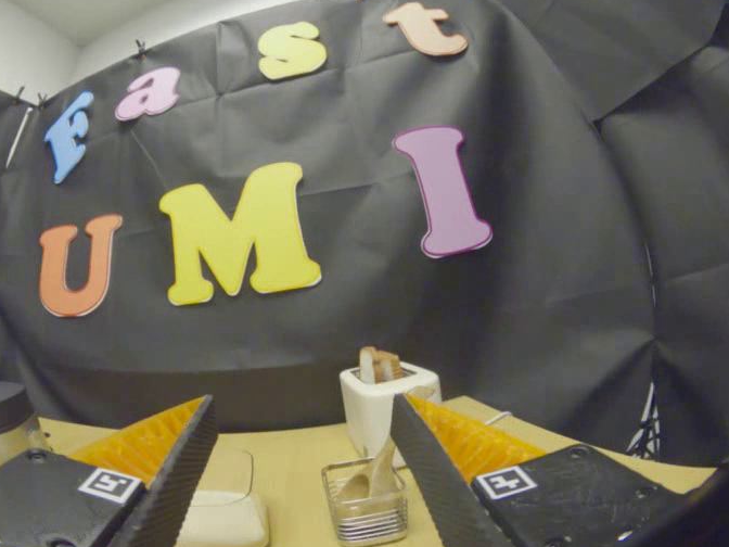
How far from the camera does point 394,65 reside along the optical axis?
76.9 cm

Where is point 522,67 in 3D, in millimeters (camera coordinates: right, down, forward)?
(431, -573, 700)

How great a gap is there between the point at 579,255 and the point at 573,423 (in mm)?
416

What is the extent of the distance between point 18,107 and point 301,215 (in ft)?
4.778

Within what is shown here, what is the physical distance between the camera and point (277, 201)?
734 millimetres

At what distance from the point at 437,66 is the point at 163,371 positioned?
1.055 metres

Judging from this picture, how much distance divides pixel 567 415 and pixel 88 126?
1673mm

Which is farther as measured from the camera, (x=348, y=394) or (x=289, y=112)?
(x=289, y=112)

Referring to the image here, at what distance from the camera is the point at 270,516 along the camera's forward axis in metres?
0.341

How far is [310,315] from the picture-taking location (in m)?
0.688

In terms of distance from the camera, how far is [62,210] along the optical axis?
780 millimetres

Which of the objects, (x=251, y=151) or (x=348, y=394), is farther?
(x=251, y=151)

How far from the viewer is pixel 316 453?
54.9 centimetres

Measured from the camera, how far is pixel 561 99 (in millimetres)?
677

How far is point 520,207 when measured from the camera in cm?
69.2

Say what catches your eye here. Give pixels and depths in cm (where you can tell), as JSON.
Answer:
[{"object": "chopstick holder", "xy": [366, 505], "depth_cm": 29.2}, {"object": "rice container", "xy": [224, 511]}]

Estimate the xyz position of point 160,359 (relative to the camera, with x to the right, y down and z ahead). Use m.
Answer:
(-0.442, 0.221, 0.673)

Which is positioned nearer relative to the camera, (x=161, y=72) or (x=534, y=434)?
(x=534, y=434)
